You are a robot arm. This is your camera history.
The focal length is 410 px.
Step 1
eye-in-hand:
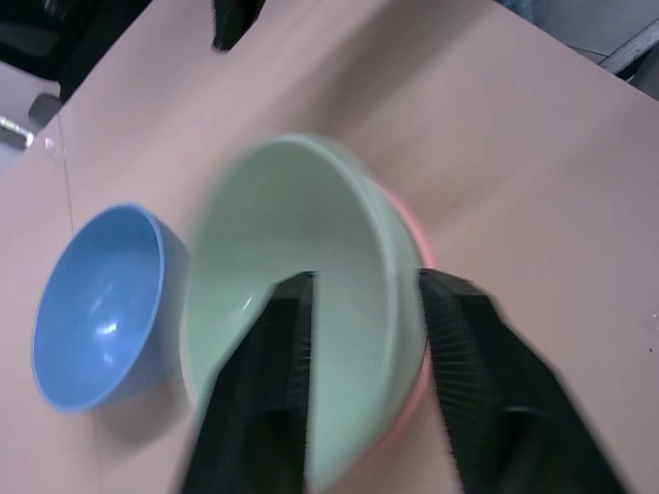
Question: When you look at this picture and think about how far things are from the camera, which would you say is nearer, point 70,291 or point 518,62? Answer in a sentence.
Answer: In this photo, of point 70,291 and point 518,62, the one closer to the camera is point 518,62.

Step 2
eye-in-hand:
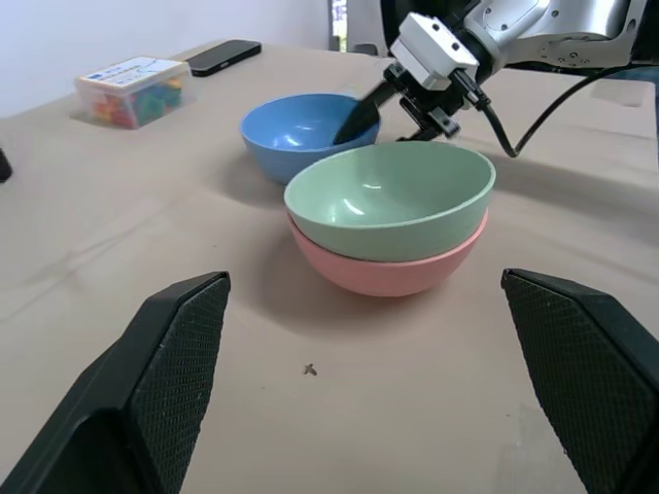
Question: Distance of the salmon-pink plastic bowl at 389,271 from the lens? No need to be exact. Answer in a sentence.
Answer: From where the picture was taken, the salmon-pink plastic bowl at 389,271 is about 23 cm away.

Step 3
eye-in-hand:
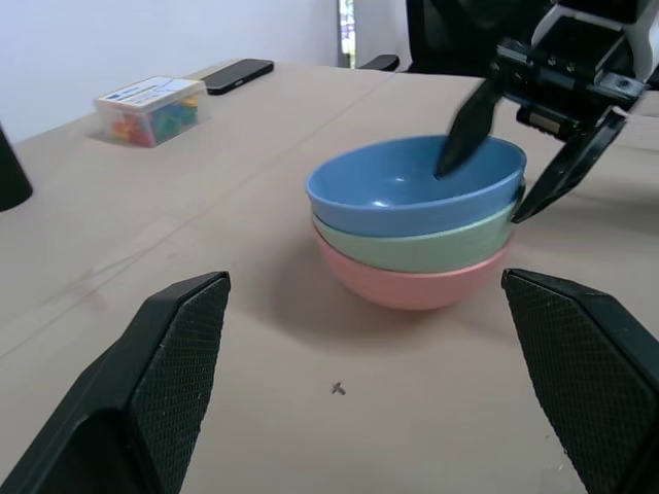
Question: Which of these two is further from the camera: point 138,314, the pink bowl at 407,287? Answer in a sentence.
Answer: Between point 138,314 and the pink bowl at 407,287, the one lying at greater depth is the pink bowl at 407,287.

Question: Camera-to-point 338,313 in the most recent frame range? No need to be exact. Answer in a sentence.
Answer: Relative to the camera, point 338,313 in the most recent frame sits at a depth of 27 cm.

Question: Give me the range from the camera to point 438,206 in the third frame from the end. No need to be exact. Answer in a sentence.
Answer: Point 438,206 in the third frame from the end appears at a camera distance of 22 cm.

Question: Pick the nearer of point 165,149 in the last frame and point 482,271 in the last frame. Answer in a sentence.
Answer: Between point 482,271 in the last frame and point 165,149 in the last frame, the nearer to the camera turns out to be point 482,271 in the last frame.

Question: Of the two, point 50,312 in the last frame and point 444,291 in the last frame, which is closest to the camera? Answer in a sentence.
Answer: Comparing point 50,312 in the last frame and point 444,291 in the last frame, the smaller distance from the camera belongs to point 444,291 in the last frame.

